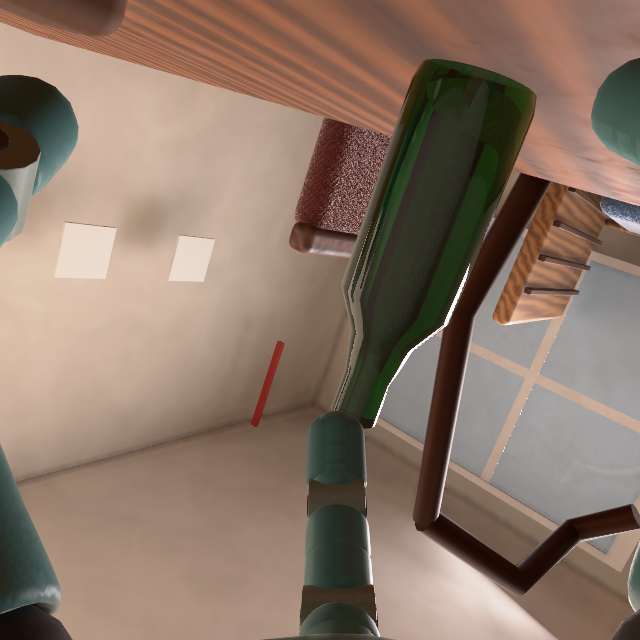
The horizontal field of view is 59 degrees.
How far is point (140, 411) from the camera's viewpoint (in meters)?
3.176

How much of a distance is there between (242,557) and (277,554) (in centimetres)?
19.1

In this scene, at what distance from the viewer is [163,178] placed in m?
2.658

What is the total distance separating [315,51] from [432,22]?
0.142 m

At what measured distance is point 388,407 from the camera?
400.5cm

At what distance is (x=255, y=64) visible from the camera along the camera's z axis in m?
0.469

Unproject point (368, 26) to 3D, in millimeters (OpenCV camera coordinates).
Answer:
(20, -121, 233)

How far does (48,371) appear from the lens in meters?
2.604

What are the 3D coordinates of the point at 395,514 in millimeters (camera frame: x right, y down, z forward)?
(470, 1210, 3512)

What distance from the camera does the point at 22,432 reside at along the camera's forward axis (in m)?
2.630

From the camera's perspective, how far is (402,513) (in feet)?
11.641

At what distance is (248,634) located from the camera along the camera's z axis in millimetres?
2312

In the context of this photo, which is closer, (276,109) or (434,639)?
(434,639)

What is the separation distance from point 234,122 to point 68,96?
0.876 meters

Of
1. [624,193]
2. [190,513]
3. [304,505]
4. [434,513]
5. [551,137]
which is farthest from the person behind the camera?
[304,505]

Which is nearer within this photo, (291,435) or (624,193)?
(624,193)

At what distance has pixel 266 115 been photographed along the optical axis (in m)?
2.997

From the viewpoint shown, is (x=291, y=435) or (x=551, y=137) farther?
(x=291, y=435)

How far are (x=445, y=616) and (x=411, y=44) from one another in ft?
10.019

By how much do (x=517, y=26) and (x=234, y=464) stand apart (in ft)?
11.419

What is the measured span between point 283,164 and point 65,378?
5.394ft

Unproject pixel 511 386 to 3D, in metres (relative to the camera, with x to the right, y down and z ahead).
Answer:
(1.188, 0.413, 3.503)

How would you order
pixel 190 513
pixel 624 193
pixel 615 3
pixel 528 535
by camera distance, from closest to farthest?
pixel 615 3
pixel 624 193
pixel 190 513
pixel 528 535
